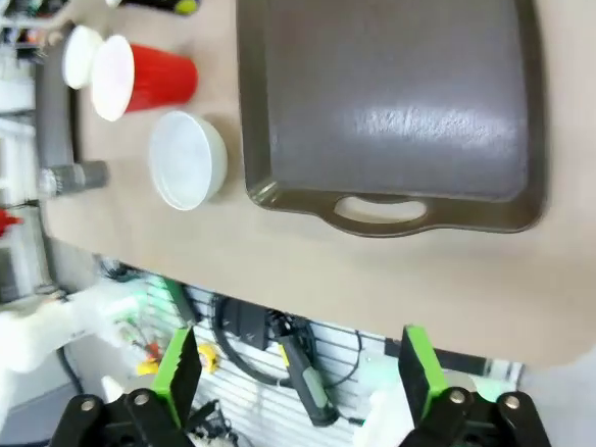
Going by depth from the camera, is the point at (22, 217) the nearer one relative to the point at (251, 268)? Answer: no
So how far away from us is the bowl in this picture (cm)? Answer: ~44.1 cm
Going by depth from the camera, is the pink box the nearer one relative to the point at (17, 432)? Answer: not in view
